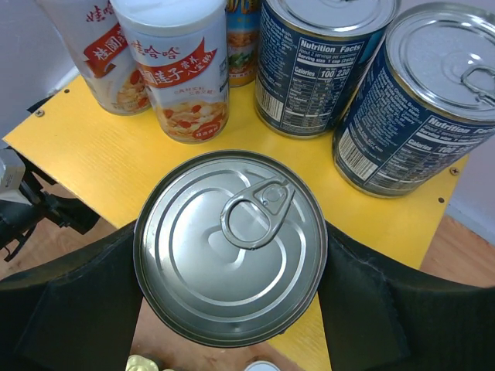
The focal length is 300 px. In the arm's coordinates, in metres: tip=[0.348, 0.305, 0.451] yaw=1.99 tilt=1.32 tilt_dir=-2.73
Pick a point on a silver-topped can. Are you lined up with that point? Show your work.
Silver-topped can: at (230, 247)
Where the gripper would land if lowered straight down: (232, 222)
Gap right in the picture: about 0.000 m
Gap up in the picture: about -0.022 m
Picture right, in the arm's axes = (cos(yaw), sin(yaw)) = (cos(1.99), sin(1.99)) = (-0.407, 0.913)
Picture up, in the arm's axes = (-sin(yaw), cos(yaw)) = (-0.913, -0.407)
Move = gap right * picture right + gap up * picture up = 0.000 * (-0.407, 0.913) + (-0.022) * (-0.913, -0.407) = (0.020, 0.009) m
Goal = tip + move = (0.348, 0.305) + (0.020, 0.009) = (0.368, 0.314) m
Length of the move = sqrt(0.020^2 + 0.009^2) = 0.022 m
Lined up (within 0.02 m)? 0.022 >= 0.02, so no
